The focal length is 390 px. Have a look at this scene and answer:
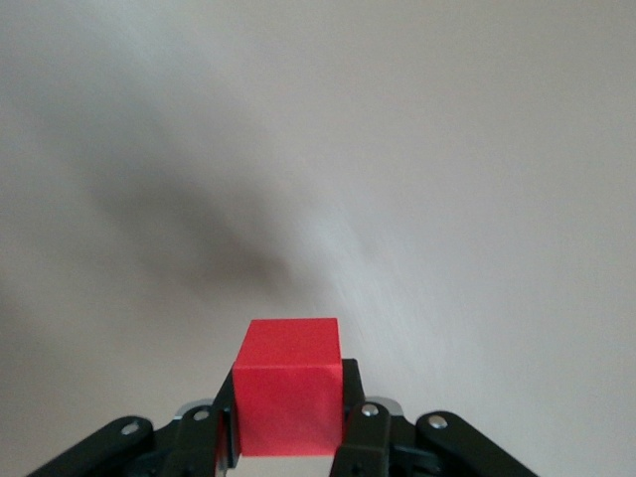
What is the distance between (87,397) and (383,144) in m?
0.25

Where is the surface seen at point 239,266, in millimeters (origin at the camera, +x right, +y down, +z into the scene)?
(-51, 17, 244)

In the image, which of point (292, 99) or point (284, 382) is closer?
point (284, 382)

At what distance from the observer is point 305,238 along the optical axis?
9.69 inches

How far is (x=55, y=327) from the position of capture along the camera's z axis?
9.28 inches

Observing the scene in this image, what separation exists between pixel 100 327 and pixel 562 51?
350mm

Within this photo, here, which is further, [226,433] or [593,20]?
[593,20]

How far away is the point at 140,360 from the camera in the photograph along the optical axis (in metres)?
0.24

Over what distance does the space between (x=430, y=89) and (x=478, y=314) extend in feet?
0.50

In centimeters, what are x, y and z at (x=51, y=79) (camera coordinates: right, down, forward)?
(-16.1, -9.6, 22.8)

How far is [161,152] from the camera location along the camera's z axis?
0.24 meters

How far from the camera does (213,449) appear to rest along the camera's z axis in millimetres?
94

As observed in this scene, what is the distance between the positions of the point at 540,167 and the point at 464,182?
0.178ft

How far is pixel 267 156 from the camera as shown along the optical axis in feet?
0.79

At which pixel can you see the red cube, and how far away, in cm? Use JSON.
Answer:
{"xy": [290, 389], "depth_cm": 12.3}

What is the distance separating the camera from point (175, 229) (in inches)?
9.41

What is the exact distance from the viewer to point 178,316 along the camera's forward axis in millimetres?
242

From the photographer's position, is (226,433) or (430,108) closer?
(226,433)
